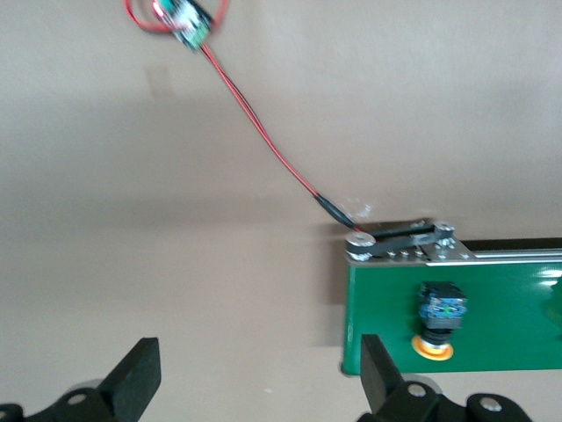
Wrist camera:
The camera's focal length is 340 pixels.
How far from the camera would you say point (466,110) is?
about 0.355 m
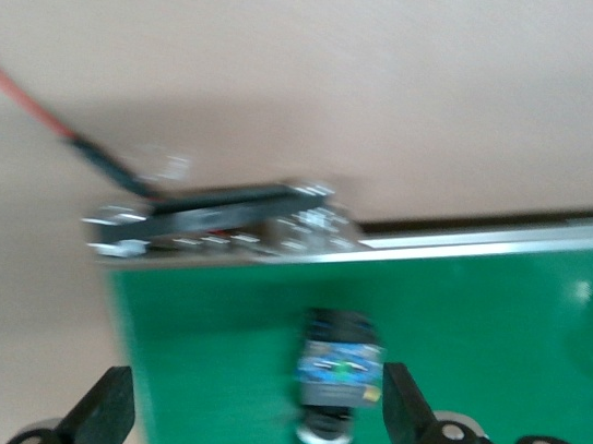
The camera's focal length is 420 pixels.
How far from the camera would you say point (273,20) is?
about 0.233 m
